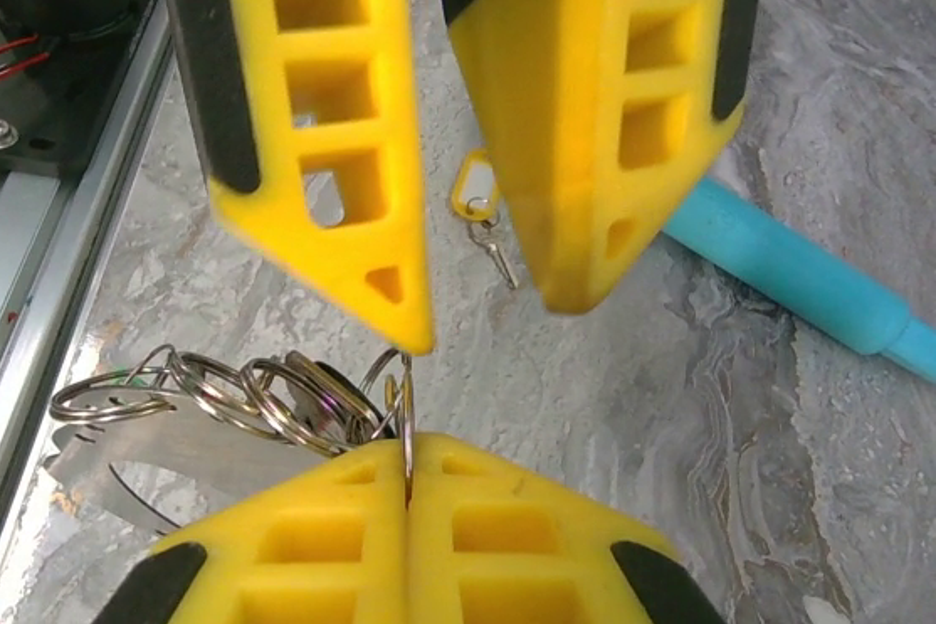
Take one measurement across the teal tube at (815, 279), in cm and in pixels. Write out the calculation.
Actual span: about 3.1 cm
Endpoints: (795, 312), (830, 255)
Apparent span = sqrt((830 - 795)^2 + (312 - 255)^2) = 67 px
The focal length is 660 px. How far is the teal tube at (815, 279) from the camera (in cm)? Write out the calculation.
Depth = focal length * actual span / apparent span = 660 * 3.1 / 67 = 30.5 cm
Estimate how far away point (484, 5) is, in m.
0.115
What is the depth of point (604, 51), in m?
0.085
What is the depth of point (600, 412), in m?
0.273
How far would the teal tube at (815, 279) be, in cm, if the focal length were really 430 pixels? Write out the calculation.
Depth = focal length * actual span / apparent span = 430 * 3.1 / 67 = 19.9 cm
